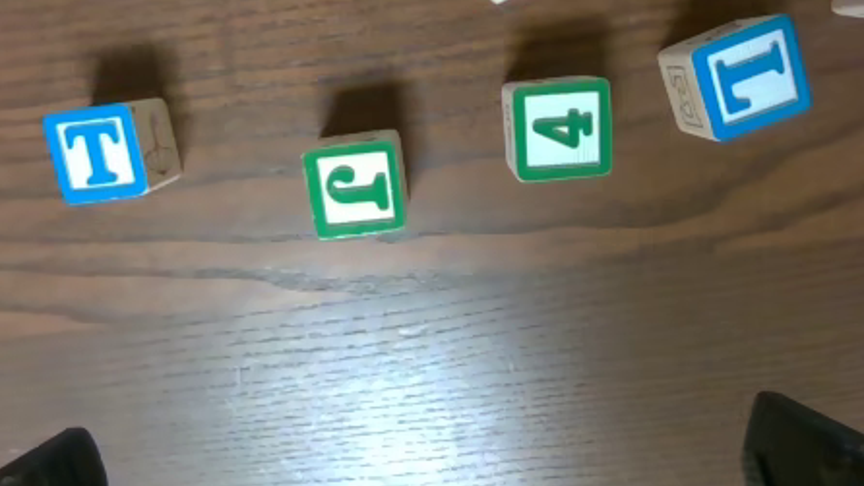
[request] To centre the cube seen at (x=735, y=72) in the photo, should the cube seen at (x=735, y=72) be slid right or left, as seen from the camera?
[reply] Left
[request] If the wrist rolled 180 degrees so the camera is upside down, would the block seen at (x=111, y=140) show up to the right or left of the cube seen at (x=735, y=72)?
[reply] Right
